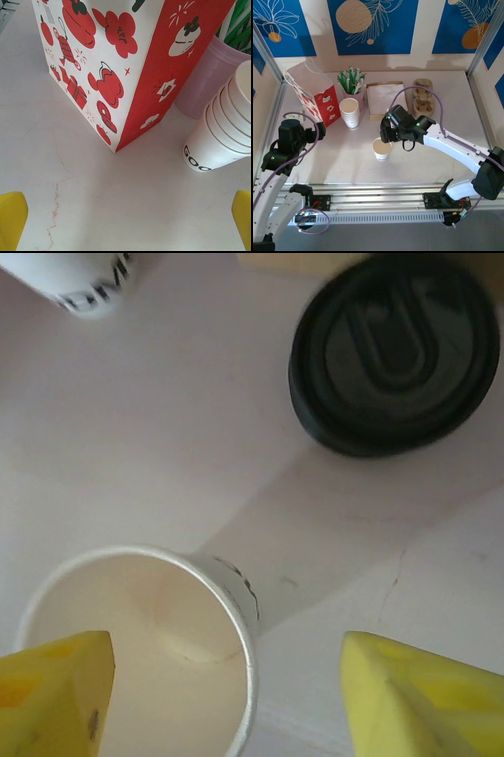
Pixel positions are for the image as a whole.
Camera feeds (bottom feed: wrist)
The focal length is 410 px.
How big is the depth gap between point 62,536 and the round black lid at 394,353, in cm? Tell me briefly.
By about 7.2 cm.
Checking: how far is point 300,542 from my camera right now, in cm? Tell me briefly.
It's roughly 23.9 cm from the lens.
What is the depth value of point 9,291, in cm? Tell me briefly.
Around 27.3 cm.
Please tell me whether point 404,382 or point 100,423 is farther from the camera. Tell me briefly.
Probably point 100,423.
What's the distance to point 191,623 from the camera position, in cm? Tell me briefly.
I'd estimate 24.5 cm.
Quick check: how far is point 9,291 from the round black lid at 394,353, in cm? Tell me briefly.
Close to 25.9 cm.
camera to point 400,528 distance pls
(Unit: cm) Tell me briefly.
I'd estimate 23.2 cm.
